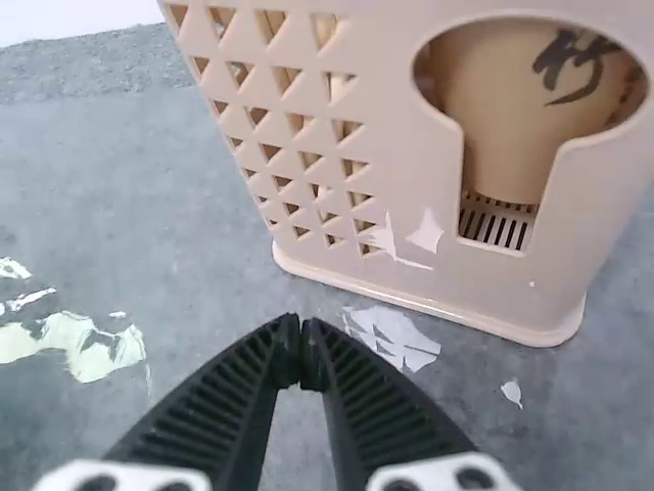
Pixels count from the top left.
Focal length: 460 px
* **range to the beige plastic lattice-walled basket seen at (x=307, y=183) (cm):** 16.6
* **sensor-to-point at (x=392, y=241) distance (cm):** 17.3
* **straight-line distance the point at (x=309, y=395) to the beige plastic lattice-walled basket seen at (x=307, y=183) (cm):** 8.7
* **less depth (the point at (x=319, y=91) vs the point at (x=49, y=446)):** point at (x=319, y=91)
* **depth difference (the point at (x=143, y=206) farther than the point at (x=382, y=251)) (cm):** 9.0
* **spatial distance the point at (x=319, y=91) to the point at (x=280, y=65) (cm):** 1.2
